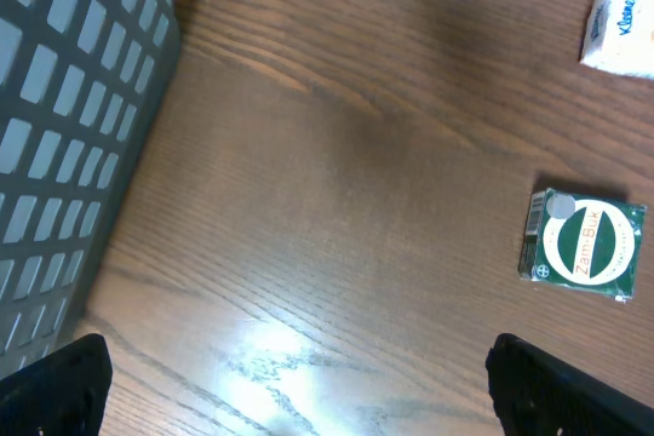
lateral gap from the gripper to the green round-label Zam-Buk box at pixel [584, 229]	Right: 0.192 metres.
the green round-label Zam-Buk box at pixel [584, 229] forward offset from the fingertips along the gripper's pointing direction	0.158 metres.
